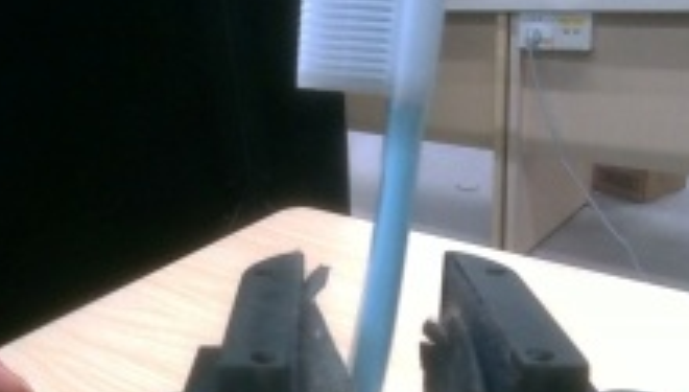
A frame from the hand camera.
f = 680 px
Of the two, the spot at pixel column 211, row 36 and the spot at pixel column 508, row 98, the one nearest the camera is the spot at pixel column 211, row 36.
Seen from the camera, the spot at pixel column 374, row 305 lies at a depth of 0.3 ft.
The spot at pixel column 580, row 249 appears at a camera distance of 6.4 ft.
Comparing the spot at pixel column 57, row 152 with the spot at pixel column 333, row 239, the object at greater depth is the spot at pixel column 57, row 152.
From the viewpoint of this photo, the spot at pixel column 120, row 101 is 4.5 ft away.
